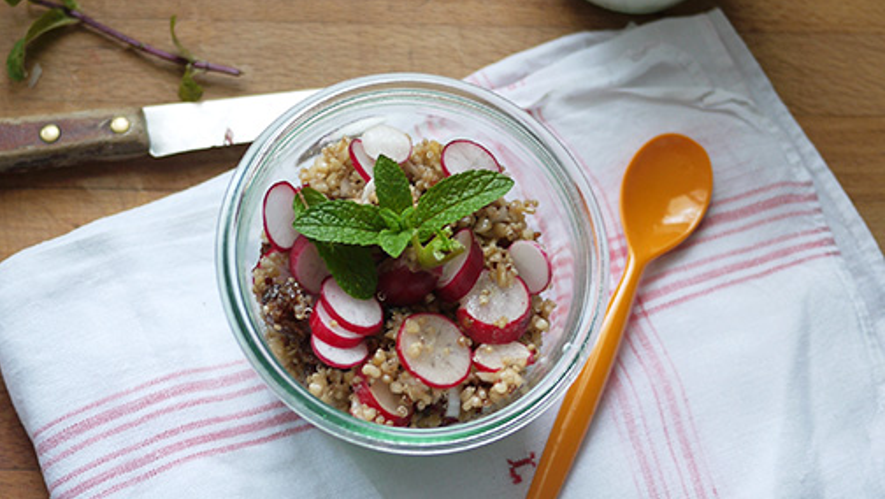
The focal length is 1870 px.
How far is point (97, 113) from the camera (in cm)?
61.1
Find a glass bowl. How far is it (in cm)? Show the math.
Pixel: (438, 123)
Edges: (237, 169), (606, 303)
Size in the image = sqrt((606 - 237)^2 + (303 - 169)^2) = 393 px
Physical size ≈ 12.2 cm
Distance = focal length * physical size / size in the image = 1870 * 12.2 / 393 = 58.1 cm
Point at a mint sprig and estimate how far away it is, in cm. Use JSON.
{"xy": [81, 18], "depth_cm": 63.2}
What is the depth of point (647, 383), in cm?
59.8
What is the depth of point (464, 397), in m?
0.545
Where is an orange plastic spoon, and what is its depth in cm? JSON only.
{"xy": [647, 234], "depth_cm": 60.9}
